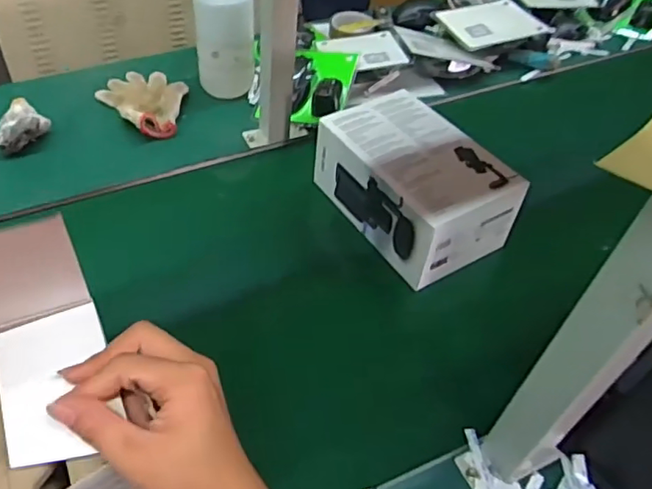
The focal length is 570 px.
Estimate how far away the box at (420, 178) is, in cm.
74.9
